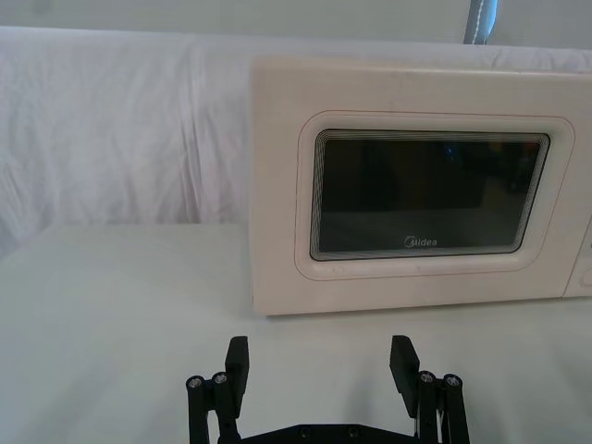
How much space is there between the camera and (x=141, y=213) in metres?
0.692

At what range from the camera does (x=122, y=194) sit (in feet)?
2.224

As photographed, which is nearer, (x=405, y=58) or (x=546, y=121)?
(x=546, y=121)

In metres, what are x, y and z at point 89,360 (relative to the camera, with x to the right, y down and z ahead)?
(-0.193, 0.127, 0.335)

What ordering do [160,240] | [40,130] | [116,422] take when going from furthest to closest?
[40,130], [160,240], [116,422]

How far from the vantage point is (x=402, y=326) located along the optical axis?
38.3 centimetres

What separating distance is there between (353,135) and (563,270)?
298 mm

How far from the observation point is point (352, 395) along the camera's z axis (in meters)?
0.303

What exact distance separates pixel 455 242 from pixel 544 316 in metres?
0.140

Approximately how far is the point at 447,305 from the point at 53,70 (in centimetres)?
69.3

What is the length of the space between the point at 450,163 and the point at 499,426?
221 millimetres

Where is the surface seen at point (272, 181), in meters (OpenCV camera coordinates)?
(-0.022, -0.035, 0.312)

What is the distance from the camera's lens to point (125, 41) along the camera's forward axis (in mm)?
592

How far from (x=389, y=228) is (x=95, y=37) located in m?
0.568

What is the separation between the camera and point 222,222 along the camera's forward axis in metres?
0.716

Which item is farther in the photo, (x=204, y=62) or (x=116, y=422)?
(x=204, y=62)

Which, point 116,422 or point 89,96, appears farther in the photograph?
point 89,96

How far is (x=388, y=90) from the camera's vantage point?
296 mm

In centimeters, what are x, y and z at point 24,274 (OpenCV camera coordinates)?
(-35.4, 6.7, 46.9)

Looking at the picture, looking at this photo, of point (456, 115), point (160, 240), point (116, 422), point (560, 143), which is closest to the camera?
point (116, 422)

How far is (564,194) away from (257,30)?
0.693m

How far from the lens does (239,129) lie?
0.658 metres

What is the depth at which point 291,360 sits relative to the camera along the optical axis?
338 mm
